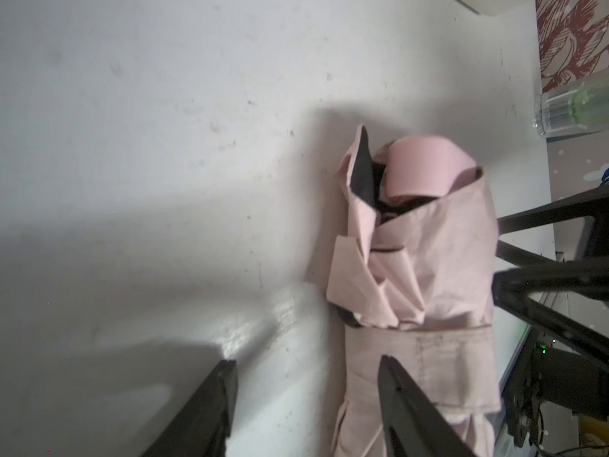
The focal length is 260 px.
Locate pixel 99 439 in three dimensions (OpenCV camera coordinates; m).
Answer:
(-0.060, 0.058, 0.078)

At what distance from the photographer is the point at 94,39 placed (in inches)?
2.94

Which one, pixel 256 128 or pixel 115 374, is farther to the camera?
pixel 256 128

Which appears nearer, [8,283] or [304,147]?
[8,283]

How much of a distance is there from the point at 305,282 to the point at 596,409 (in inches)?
15.55

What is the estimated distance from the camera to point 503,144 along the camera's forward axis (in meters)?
0.308

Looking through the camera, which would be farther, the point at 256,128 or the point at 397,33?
the point at 397,33

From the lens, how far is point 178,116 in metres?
0.088

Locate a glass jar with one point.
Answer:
(600,103)

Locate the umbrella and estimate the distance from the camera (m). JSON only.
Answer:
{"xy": [422, 277], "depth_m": 0.103}

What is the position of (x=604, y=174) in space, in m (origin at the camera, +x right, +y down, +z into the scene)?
(0.553, -0.094, 0.460)

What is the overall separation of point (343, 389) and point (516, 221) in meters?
0.146

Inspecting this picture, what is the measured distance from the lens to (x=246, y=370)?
0.106 meters

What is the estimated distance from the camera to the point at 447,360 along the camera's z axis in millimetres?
108

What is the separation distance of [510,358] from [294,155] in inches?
14.74

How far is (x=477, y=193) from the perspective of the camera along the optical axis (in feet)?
0.348

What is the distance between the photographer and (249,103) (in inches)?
4.04

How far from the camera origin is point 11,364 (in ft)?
0.221

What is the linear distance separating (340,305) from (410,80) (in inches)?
6.05
